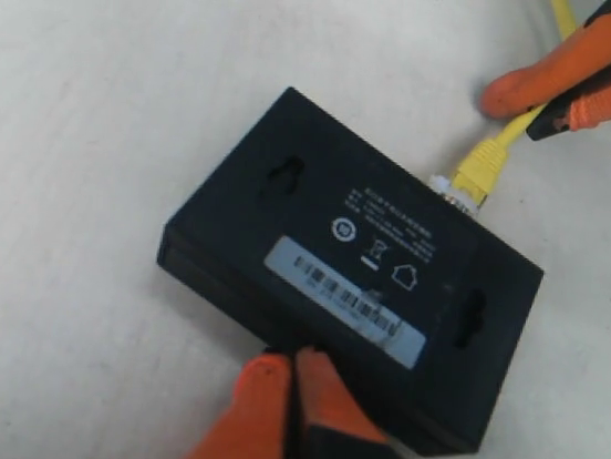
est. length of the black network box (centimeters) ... 7.9
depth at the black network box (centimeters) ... 12.1
